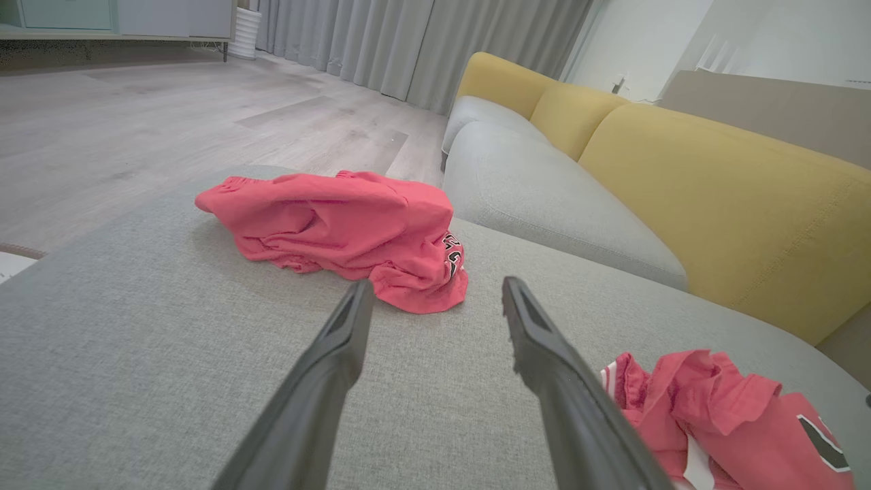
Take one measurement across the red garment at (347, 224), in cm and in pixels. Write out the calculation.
Real size ≈ 23.3 cm
Edge pixels: (222, 184), (462, 262)
Size in pixels = sqrt((462 - 222)^2 + (262 - 184)^2) = 252 px
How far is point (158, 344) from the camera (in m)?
0.194
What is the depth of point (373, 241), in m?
0.264
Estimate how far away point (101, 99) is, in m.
1.279
